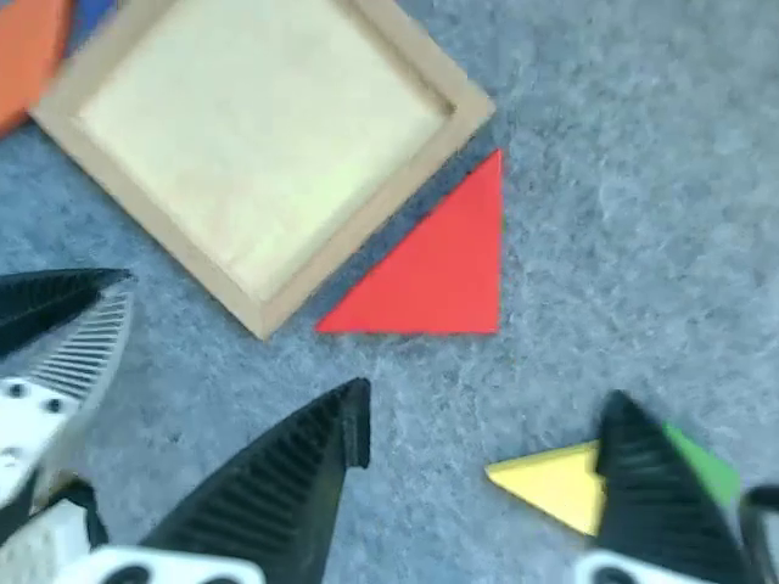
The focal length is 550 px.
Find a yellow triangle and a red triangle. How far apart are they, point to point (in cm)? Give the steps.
Yellow triangle: at (553, 481), depth ≈ 20.7 cm
Red triangle: at (443, 267), depth ≈ 20.3 cm
Offset across the image ≈ 9.1 cm
Depth offset = 20.7 - 20.3 = 0.4 cm
Distance = sqrt(offset across the image^2 + depth offset^2) = sqrt(9.1^2 + 0.4^2) = 9.1 cm
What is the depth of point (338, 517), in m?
0.222
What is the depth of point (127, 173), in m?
0.208
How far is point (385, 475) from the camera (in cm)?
21.9
